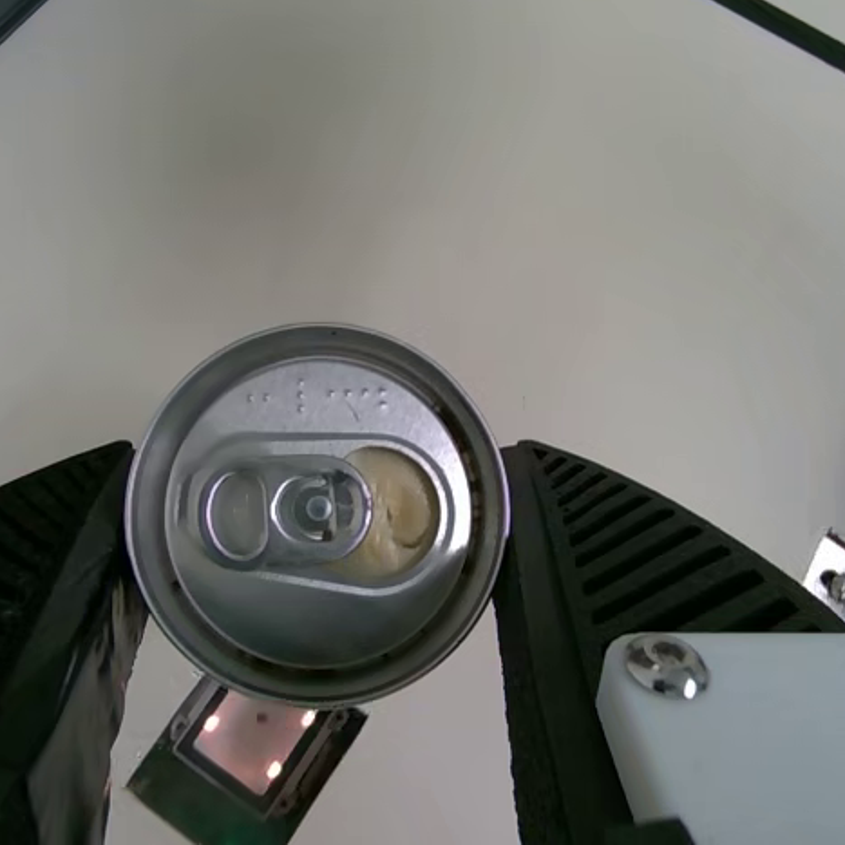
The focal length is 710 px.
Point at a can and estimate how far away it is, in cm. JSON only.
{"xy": [322, 411], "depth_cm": 10.8}
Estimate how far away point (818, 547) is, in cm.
29.2
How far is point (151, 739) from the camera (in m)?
0.255
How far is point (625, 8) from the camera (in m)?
0.350
